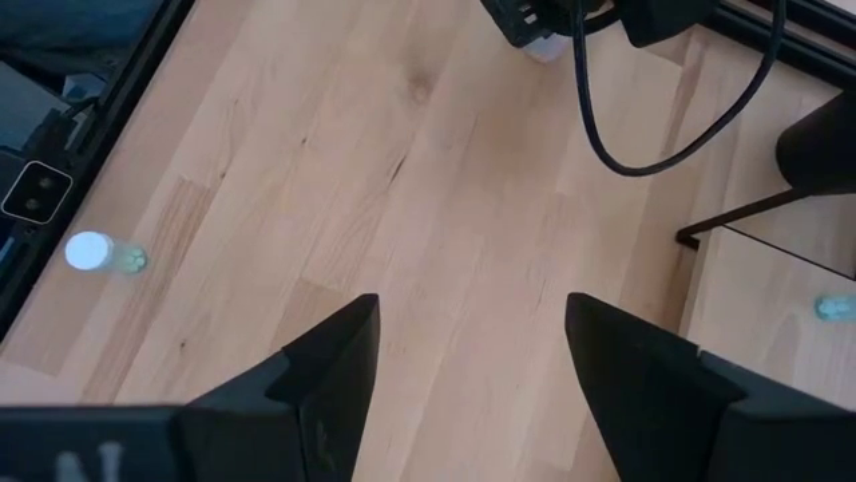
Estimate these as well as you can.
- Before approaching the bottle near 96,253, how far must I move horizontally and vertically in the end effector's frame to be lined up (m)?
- left: 0.242 meters / down: 0.060 meters
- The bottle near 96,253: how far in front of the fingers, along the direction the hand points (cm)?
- 18.0 centimeters
